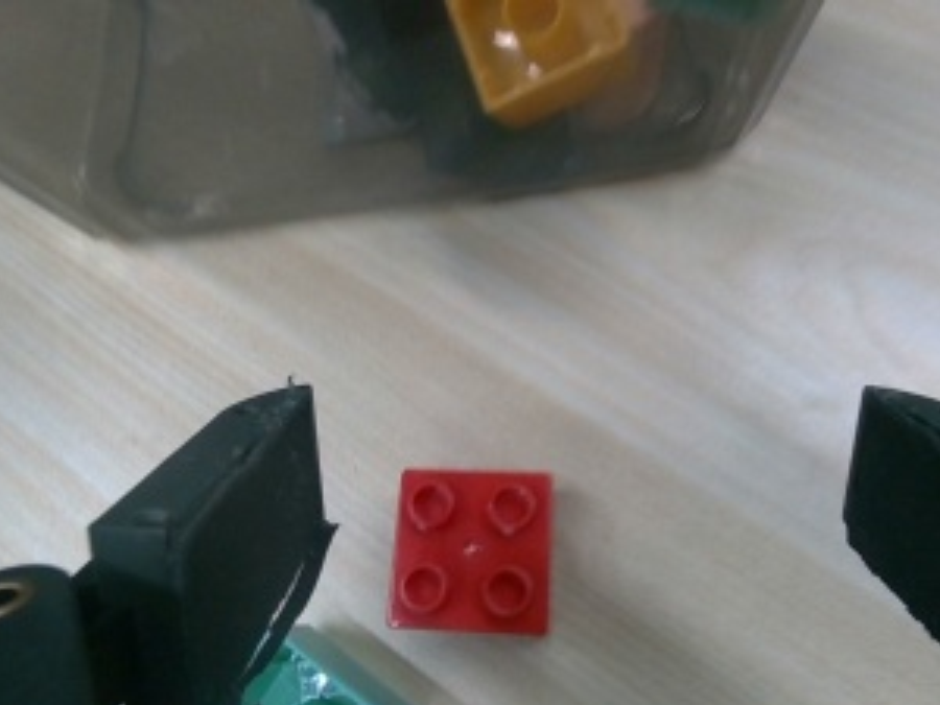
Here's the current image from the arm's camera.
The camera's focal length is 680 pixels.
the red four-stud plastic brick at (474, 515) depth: 14cm.
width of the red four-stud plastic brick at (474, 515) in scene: 3cm.
